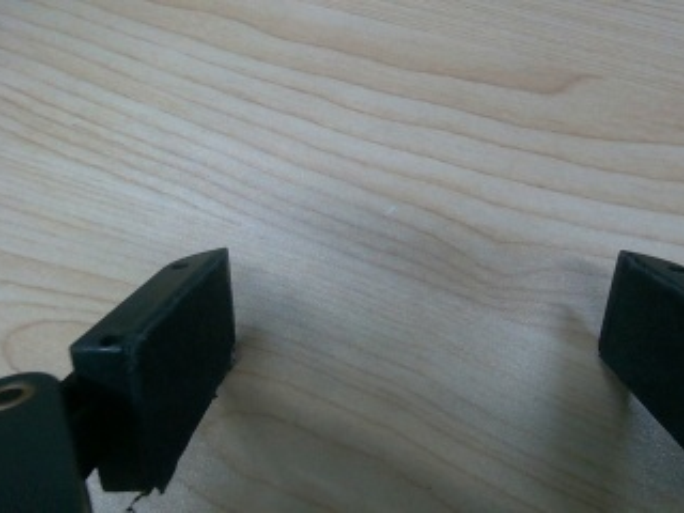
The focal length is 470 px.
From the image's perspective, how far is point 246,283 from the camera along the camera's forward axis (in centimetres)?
11.2

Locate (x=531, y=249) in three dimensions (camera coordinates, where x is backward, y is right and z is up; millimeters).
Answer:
(-110, 46, 2)

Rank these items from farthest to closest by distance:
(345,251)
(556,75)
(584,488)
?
(556,75) > (345,251) > (584,488)

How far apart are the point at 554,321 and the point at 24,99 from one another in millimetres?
162

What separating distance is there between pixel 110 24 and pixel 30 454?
152 millimetres

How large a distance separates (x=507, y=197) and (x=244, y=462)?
8.7cm

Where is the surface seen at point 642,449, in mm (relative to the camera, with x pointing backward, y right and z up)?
(-89, 60, -39)

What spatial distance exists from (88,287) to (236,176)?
45mm

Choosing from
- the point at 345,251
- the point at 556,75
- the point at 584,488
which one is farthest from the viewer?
the point at 556,75

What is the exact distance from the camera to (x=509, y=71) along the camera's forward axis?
0.453ft

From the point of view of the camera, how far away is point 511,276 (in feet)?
0.35

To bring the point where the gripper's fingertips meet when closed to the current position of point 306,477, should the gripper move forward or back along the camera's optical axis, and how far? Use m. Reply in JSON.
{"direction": "back", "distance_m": 0.020}

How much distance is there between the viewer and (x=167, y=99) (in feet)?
0.46

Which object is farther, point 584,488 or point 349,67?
point 349,67

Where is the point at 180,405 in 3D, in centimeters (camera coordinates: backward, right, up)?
(-7.3, -2.5, -2.3)

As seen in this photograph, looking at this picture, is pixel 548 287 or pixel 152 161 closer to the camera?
pixel 548 287

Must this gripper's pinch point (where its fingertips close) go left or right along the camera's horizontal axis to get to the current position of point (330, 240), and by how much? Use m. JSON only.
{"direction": "left", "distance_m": 0.019}

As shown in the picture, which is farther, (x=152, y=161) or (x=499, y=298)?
(x=152, y=161)

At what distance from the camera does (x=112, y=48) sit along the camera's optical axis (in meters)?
0.15

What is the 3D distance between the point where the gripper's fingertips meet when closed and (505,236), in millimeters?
27

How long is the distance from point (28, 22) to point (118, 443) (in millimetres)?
160

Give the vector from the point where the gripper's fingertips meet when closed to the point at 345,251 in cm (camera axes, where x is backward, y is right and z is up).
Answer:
(-0.2, -1.5, 0.8)

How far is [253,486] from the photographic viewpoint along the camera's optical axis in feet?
0.30

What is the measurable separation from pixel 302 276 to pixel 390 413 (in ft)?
0.12

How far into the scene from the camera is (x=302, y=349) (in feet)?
0.34

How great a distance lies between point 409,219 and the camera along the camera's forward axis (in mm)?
116

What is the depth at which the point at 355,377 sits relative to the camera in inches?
3.93
